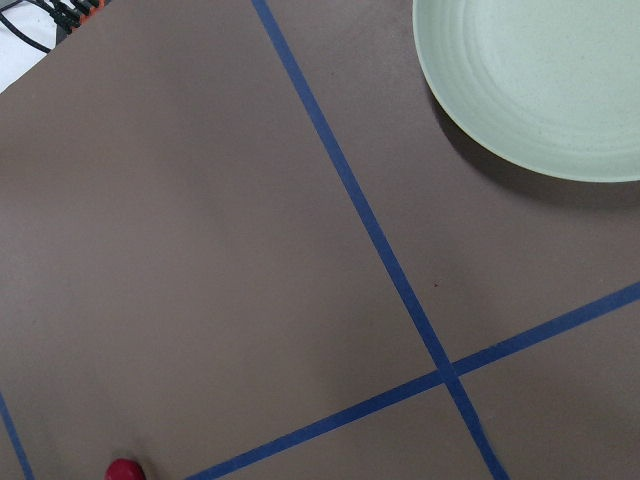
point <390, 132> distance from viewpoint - 13.2 inches.
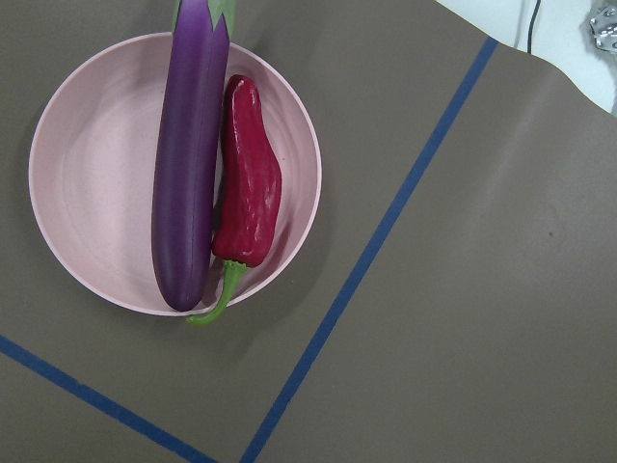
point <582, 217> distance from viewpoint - 14.2 inches.
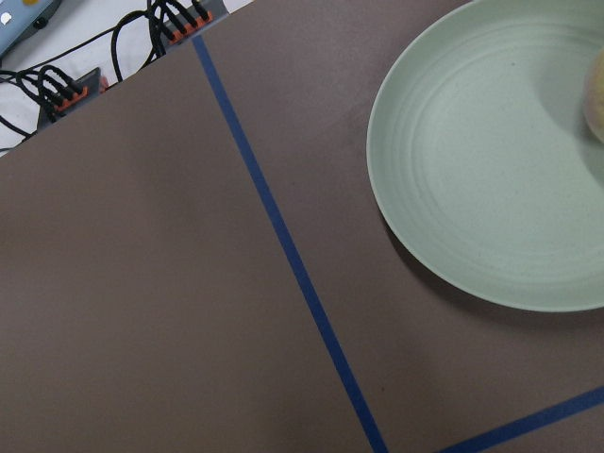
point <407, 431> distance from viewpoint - 12.3 inches.
